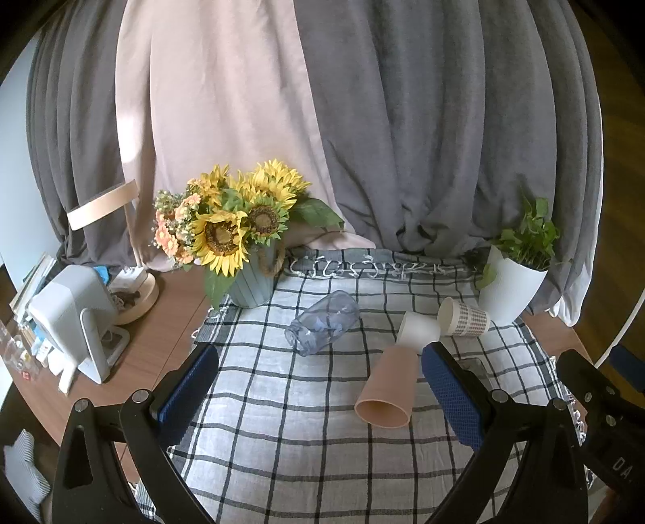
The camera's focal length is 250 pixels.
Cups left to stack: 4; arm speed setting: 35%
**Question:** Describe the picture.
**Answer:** Robot grippers reach over a table with a checked cloth, several cups, a vase of sunflowers and a potted plant, in front of grey and pink curtains.

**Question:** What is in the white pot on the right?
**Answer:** It is a leafy green plant.

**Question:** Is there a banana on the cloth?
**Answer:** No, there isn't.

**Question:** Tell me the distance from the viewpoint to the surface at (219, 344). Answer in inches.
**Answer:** The camera is 16.3 inches from the surface at (219, 344).

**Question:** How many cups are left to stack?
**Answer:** 4 cups

